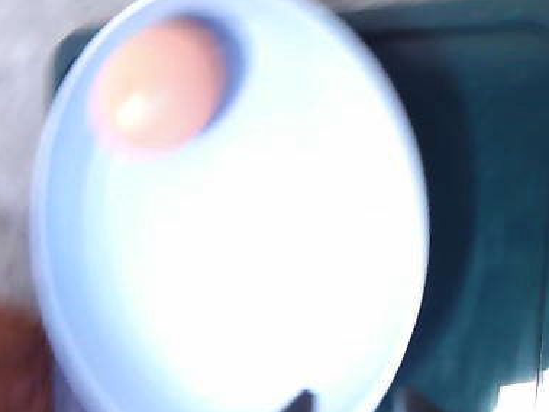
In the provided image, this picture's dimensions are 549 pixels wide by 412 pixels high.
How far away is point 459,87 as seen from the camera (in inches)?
8.75

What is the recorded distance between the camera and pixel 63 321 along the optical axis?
316 millimetres

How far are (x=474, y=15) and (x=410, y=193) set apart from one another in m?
0.06

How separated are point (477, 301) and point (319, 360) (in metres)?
0.07

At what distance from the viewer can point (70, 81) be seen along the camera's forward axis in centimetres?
30.2

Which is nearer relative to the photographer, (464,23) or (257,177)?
(464,23)

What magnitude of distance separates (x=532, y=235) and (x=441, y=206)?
1.33 inches

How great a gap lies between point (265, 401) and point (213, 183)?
0.09 metres

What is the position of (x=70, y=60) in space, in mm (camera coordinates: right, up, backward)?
(-98, 70, -340)

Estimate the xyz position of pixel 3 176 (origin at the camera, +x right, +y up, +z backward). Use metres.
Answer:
(-0.148, 0.015, -0.386)

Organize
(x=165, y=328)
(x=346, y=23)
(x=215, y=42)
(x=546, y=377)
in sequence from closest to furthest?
(x=546, y=377)
(x=346, y=23)
(x=215, y=42)
(x=165, y=328)

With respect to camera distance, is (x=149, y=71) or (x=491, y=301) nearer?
(x=491, y=301)

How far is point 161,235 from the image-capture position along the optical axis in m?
0.30

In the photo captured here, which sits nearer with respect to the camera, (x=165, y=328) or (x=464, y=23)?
(x=464, y=23)

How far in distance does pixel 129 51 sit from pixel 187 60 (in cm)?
2.1

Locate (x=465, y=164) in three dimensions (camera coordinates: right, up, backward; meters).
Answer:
(0.066, 0.015, -0.222)

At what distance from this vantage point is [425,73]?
230 millimetres

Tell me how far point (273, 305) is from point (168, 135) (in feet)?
0.26

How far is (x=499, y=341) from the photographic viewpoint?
21.6 centimetres

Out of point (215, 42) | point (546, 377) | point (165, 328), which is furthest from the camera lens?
point (165, 328)

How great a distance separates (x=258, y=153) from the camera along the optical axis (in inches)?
10.59

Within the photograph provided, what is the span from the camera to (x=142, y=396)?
0.30 m

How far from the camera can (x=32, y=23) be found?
1.196ft
